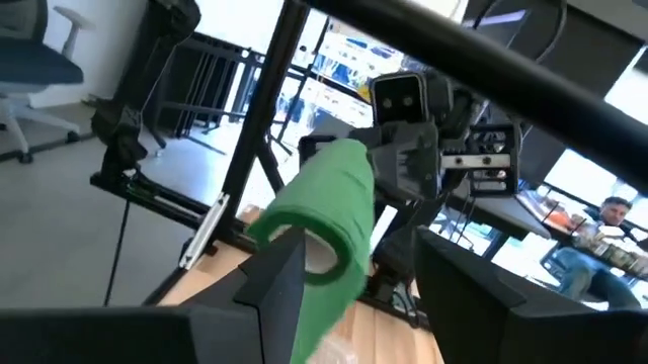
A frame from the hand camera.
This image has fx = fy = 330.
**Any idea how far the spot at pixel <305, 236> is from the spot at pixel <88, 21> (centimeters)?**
I get 241.9cm.

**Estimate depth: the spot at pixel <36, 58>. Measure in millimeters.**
Looks like 1689mm.

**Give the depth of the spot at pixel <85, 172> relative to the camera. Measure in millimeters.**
Roughly 1849mm.

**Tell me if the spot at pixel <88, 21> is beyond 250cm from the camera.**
Nope.

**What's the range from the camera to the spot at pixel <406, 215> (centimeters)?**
It's roughly 63.8cm from the lens.

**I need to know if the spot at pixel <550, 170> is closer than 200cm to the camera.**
Nope.

